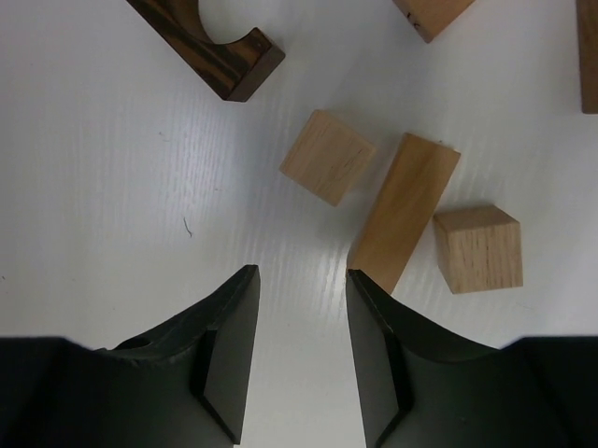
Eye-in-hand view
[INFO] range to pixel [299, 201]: 18.6 cm
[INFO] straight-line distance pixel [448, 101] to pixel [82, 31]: 17.7 cm
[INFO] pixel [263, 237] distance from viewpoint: 19.5 cm
